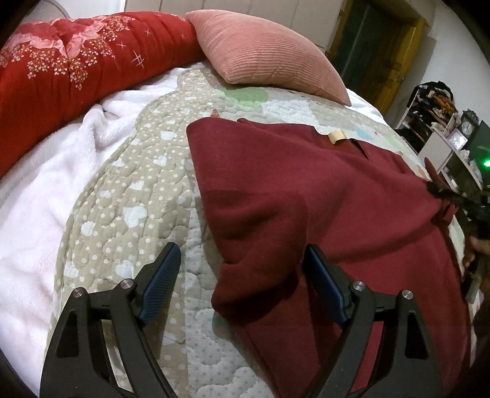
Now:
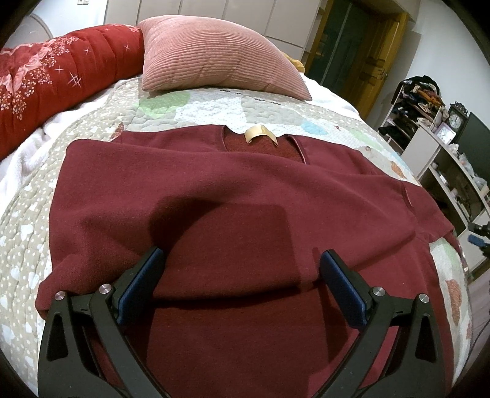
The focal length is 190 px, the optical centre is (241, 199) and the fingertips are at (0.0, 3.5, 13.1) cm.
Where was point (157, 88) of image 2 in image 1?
[239, 82]
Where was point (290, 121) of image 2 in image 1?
[347, 126]
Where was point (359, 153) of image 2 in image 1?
[400, 158]
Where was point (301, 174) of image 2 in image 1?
[378, 173]
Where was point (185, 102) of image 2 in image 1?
[265, 98]
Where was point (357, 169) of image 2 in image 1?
[400, 170]
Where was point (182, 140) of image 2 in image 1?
[289, 135]
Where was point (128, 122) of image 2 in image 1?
[220, 110]
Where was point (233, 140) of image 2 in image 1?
[320, 140]
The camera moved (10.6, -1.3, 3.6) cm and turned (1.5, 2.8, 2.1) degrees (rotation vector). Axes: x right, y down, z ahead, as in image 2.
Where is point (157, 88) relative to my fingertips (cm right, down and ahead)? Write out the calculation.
Match in image 1: (239, 82)
Lens distortion: too large to triangulate
Depth by eye ≈ 23.5 cm
Right of the camera ≈ -13.1 cm
Down from the camera ≈ -17.2 cm
From the fingertips = (right, down, depth) - fingertips = (-13.1, -17.2, 23.5) - (0.0, 3.5, 13.1) = (-13.1, -20.7, 10.4) cm
Would closing now pinch that exact spot? no
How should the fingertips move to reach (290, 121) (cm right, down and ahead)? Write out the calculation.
Match in image 1: (347, 126)
Lens distortion: too large to triangulate
Depth by eye ≈ 29.0 cm
Right of the camera ≈ 8.2 cm
Down from the camera ≈ -13.2 cm
From the fingertips = (right, down, depth) - fingertips = (8.2, -13.2, 29.0) - (0.0, 3.5, 13.1) = (8.2, -16.7, 15.9) cm
Would closing now pinch that exact spot? no
